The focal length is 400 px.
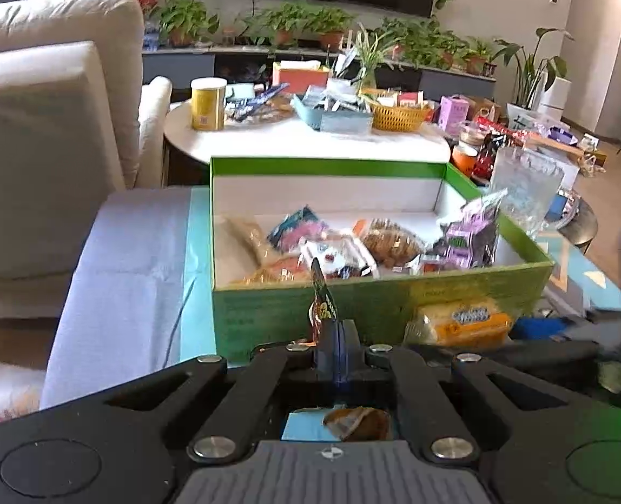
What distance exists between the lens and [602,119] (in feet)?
11.065

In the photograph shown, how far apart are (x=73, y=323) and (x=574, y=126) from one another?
15.364 feet

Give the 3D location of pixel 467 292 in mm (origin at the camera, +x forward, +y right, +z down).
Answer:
(286, 116, 31)

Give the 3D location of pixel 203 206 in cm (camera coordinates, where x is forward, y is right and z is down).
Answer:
(44.7, -12.1, -5.1)

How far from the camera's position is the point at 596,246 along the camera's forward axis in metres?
1.718

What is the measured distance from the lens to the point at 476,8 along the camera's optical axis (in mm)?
2419

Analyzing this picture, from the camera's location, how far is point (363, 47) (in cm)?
120.4

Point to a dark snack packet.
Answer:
(322, 305)

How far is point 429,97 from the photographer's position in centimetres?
256.6

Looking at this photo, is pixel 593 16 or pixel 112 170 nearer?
pixel 112 170

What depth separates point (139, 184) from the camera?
0.746 metres

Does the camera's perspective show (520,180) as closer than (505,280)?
No

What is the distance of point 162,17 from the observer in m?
1.952

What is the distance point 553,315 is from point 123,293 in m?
0.401

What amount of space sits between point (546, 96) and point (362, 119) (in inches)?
102.48

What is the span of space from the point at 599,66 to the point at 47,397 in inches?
188.83

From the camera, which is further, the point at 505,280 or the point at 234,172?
the point at 234,172

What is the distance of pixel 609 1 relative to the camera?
107.29 inches
